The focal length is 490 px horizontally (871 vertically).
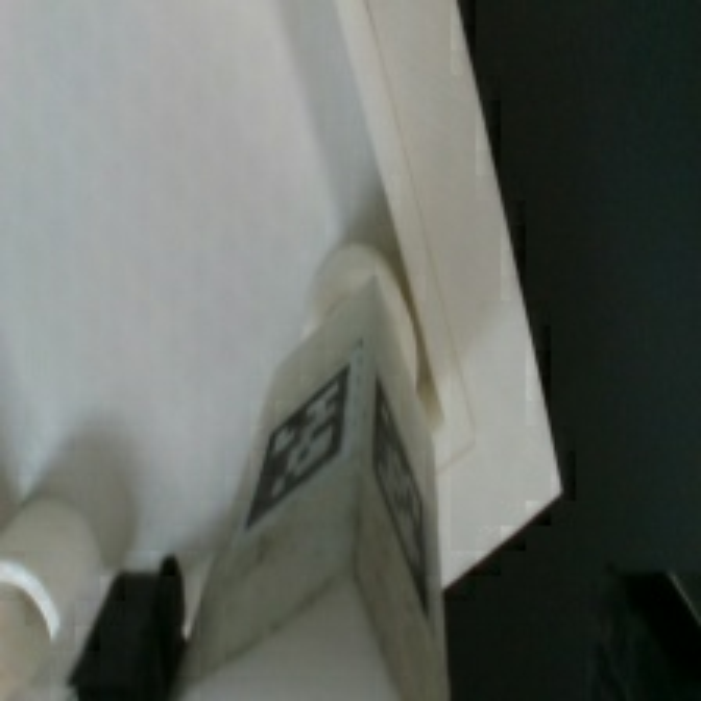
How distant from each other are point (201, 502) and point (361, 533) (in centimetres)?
11.8

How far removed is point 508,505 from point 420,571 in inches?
2.71

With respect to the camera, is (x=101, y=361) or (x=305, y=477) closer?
(x=305, y=477)

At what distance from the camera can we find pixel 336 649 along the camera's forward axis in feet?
0.21

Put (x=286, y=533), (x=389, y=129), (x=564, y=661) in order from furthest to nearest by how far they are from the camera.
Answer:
(x=564, y=661) > (x=389, y=129) > (x=286, y=533)

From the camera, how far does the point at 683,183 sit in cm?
16.5

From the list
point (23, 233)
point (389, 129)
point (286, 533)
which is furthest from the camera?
point (23, 233)

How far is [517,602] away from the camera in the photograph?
0.607 feet

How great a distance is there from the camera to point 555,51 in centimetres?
15.6

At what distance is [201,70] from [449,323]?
0.281 ft

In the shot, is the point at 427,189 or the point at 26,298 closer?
the point at 427,189

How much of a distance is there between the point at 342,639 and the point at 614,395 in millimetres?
145

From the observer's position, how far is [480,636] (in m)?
0.19

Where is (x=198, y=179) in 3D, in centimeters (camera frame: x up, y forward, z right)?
(2.9, 15.5, -4.9)

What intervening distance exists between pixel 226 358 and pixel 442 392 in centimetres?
7.2

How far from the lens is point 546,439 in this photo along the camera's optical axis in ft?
0.48

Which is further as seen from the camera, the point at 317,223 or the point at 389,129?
the point at 317,223

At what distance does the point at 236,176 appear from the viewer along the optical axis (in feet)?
0.51

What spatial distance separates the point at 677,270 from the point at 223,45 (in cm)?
15.5

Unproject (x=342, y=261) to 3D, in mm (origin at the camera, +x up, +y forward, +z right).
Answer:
(15, 152, -4)

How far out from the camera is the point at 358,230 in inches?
6.30

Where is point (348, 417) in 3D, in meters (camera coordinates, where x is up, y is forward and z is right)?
(-0.007, 0.087, -0.001)

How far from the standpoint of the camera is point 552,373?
172 millimetres
